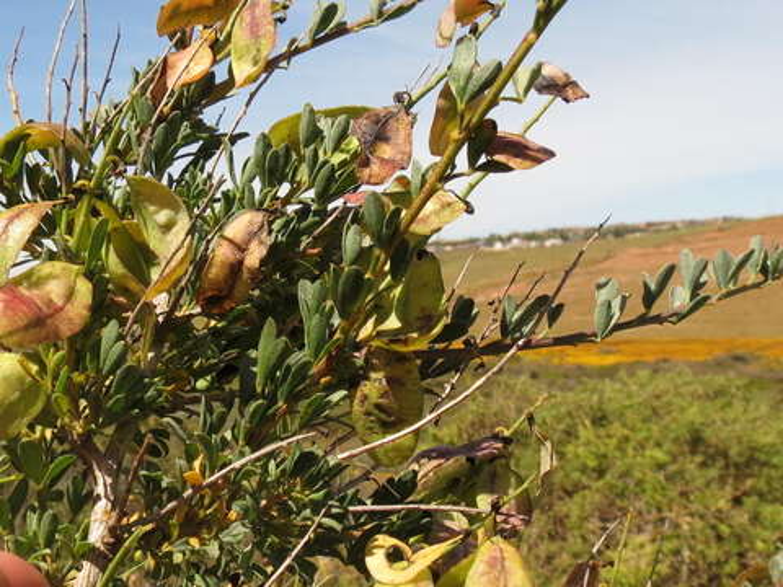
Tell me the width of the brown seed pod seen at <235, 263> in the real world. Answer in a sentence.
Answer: The true width of the brown seed pod seen at <235, 263> is 0.016 m.
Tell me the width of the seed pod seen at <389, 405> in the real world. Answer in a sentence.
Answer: The true width of the seed pod seen at <389, 405> is 0.022 m.
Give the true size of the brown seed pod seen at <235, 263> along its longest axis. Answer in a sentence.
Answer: Lengthwise, the brown seed pod seen at <235, 263> comes in at around 0.036 m.
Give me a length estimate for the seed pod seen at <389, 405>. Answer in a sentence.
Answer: At full length, the seed pod seen at <389, 405> measures close to 0.037 m.
